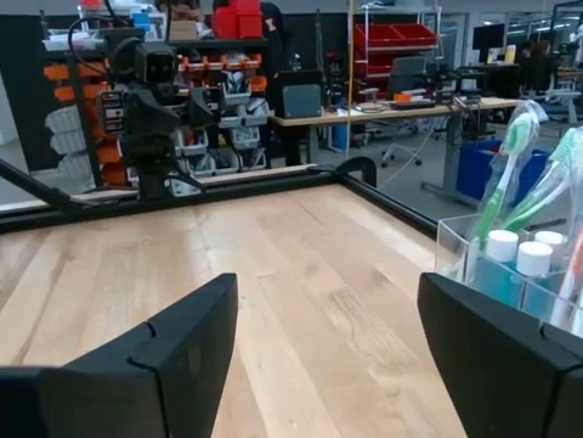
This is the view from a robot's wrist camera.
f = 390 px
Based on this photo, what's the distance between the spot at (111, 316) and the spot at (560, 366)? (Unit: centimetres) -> 42.9
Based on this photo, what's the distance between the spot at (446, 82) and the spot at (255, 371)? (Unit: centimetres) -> 328.5
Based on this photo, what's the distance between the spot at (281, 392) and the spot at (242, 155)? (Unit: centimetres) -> 216.3
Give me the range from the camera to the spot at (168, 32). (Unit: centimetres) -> 206.7
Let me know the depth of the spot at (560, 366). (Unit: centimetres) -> 5.8
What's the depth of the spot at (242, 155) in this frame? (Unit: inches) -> 93.8
